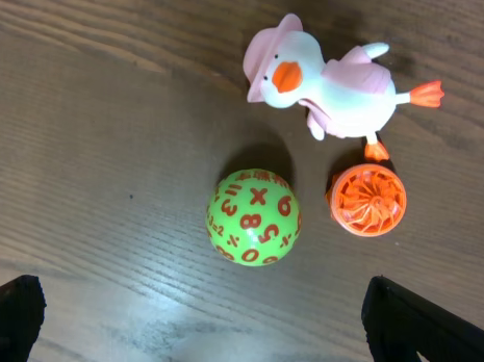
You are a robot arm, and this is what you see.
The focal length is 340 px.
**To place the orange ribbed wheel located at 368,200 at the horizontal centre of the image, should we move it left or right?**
left

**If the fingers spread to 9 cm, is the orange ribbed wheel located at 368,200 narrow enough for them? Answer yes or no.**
yes

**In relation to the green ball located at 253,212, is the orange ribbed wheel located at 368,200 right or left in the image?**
right

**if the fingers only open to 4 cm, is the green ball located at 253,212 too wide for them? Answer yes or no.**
yes

